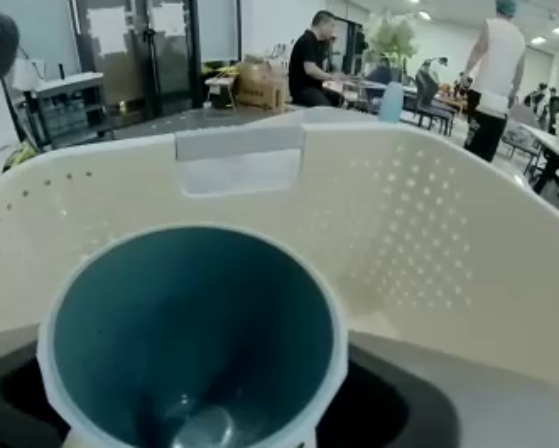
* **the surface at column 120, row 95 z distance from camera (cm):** 249.7
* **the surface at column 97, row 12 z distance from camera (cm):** 179.0
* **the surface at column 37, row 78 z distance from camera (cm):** 131.9
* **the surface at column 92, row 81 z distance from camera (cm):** 188.3
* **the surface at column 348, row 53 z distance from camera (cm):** 490.3
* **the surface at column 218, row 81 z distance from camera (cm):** 317.5
